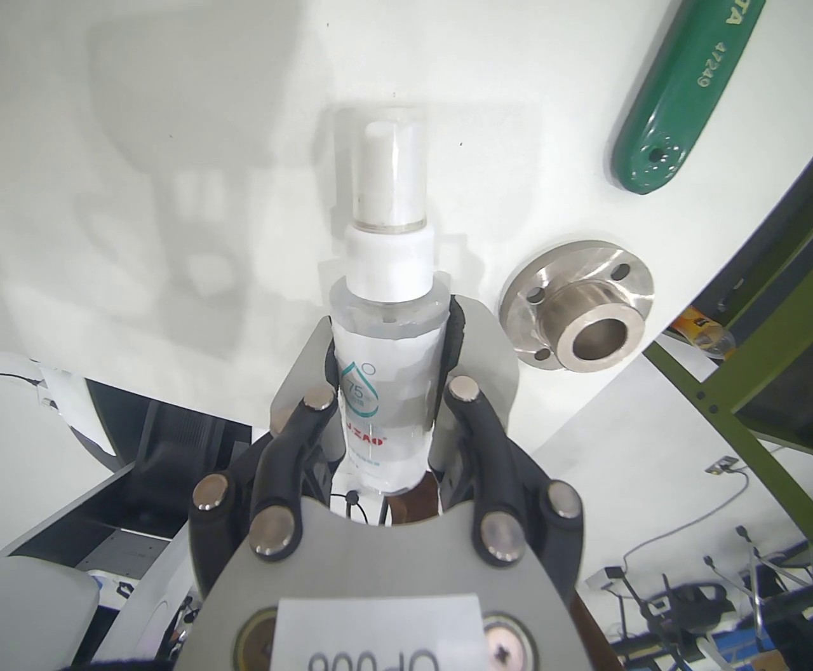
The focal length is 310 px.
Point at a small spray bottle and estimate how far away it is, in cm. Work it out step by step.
Pixel: (388, 306)
Edges: (330, 291), (447, 308)
Span in pixels = √((447 - 330)² + (308 - 291)²) = 118 px
True span ≈ 3.8 cm
Depth = focal length × true span / span in pixels = 310 × 3.8 / 118 = 10.0 cm
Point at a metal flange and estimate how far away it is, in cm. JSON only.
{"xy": [577, 308], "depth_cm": 10.0}
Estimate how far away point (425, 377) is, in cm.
10.2
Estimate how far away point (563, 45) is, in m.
0.077
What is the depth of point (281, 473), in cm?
6.7
